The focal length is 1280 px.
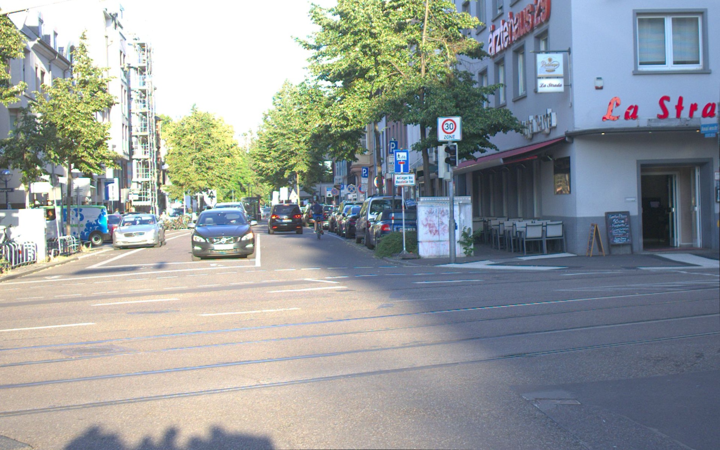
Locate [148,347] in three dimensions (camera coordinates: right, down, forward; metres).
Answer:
(-2.20, 1.33, 13.51)

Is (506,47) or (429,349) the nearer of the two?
(429,349)

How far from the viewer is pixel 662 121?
111ft

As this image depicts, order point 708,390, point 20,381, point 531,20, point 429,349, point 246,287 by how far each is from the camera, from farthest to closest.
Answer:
1. point 531,20
2. point 246,287
3. point 429,349
4. point 20,381
5. point 708,390

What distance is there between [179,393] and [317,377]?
1320 millimetres

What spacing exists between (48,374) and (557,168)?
2731 cm

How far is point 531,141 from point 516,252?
5.88m

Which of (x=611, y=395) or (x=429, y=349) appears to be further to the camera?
(x=429, y=349)

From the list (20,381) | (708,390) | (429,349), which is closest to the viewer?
(708,390)

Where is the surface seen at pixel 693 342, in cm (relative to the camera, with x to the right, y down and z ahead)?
(337, 121, 1288)

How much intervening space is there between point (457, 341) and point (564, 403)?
406cm

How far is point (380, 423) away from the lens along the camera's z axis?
846 cm

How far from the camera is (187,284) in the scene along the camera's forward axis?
82.2 ft

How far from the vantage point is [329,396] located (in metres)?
9.60

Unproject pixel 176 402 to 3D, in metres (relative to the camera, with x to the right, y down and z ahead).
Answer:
(-1.36, 1.35, 9.59)

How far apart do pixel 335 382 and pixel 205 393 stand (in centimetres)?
114

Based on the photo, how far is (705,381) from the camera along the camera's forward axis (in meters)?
10.3

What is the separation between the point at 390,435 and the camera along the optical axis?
315 inches

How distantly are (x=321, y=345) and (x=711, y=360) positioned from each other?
3910mm

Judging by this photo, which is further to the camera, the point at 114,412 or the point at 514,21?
the point at 514,21

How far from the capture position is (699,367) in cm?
1101

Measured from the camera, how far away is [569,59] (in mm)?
33762

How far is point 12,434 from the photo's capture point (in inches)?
327
